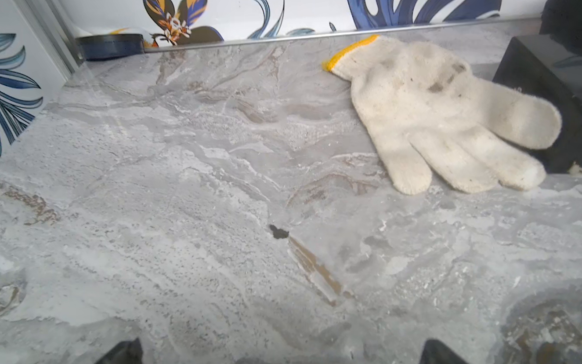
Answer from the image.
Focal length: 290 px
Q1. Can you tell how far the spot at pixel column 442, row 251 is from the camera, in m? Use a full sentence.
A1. Looking through the camera, the spot at pixel column 442, row 251 is about 0.177 meters away.

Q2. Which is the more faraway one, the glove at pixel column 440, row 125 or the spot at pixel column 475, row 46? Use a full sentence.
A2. Of the glove at pixel column 440, row 125 and the spot at pixel column 475, row 46, the one farther from the camera is the spot at pixel column 475, row 46.

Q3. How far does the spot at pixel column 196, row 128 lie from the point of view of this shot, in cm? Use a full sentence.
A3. From where the picture was taken, the spot at pixel column 196, row 128 is about 27.1 centimeters away.

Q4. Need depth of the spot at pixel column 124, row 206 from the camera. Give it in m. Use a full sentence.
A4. Seen from the camera, the spot at pixel column 124, row 206 lies at a depth of 0.216 meters.

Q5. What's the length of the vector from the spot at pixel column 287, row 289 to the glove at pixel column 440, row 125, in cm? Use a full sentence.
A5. The direct distance between the spot at pixel column 287, row 289 and the glove at pixel column 440, row 125 works out to 16.9 centimeters.

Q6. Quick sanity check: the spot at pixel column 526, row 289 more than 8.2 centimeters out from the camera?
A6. yes

